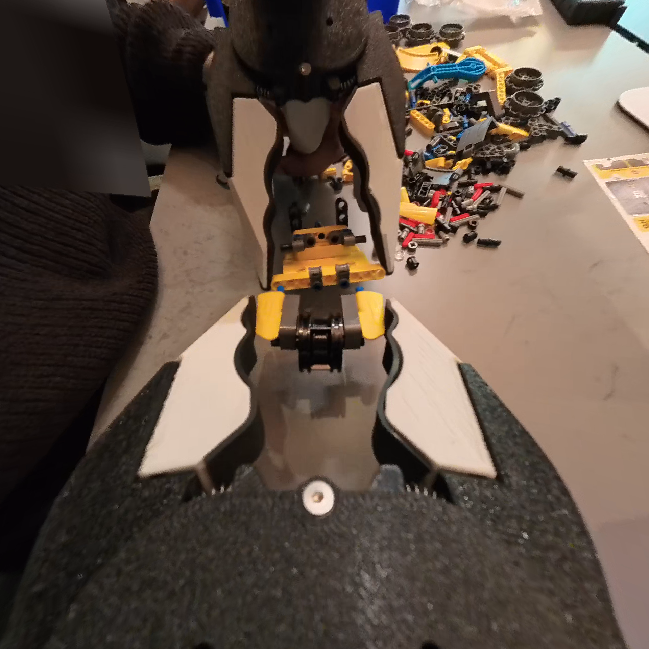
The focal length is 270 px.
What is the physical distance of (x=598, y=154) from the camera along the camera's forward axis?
25.7cm

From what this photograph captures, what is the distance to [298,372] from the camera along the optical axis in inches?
7.07

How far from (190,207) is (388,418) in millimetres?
274

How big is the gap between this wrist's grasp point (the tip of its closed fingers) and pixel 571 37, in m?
0.540

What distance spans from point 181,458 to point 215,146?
34.6cm

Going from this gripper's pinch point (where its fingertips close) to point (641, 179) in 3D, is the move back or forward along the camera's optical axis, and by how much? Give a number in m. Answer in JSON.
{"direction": "forward", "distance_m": 0.083}

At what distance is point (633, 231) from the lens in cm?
21.3

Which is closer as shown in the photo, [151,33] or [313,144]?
[313,144]

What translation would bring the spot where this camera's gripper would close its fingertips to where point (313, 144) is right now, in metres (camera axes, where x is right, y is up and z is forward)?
(-0.008, 0.113, 0.040)

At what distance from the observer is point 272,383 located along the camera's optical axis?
0.583 ft

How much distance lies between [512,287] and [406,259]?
78 millimetres

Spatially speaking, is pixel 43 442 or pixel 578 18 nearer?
pixel 43 442

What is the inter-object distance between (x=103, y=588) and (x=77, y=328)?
164 mm

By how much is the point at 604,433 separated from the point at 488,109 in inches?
12.74

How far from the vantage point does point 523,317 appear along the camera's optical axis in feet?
0.613

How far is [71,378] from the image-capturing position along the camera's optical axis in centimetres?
14.8

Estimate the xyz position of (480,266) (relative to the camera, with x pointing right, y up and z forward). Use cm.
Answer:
(12.0, 4.5, 20.9)

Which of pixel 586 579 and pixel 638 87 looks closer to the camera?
pixel 586 579

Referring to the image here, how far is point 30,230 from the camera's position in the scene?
153mm

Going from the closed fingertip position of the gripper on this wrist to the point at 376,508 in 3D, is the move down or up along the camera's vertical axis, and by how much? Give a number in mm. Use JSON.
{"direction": "down", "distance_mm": 48}

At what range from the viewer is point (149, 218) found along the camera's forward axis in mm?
258

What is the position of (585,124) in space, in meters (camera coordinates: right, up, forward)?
(0.267, 0.205, 0.279)

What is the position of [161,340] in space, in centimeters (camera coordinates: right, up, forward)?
(-11.8, -1.2, 19.7)

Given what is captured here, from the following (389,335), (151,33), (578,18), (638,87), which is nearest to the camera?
(389,335)

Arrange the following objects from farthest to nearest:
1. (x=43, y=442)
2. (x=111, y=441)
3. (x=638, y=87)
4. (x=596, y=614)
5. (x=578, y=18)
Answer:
(x=578, y=18), (x=638, y=87), (x=43, y=442), (x=111, y=441), (x=596, y=614)

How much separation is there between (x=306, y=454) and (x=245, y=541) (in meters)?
0.117

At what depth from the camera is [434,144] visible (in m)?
0.270
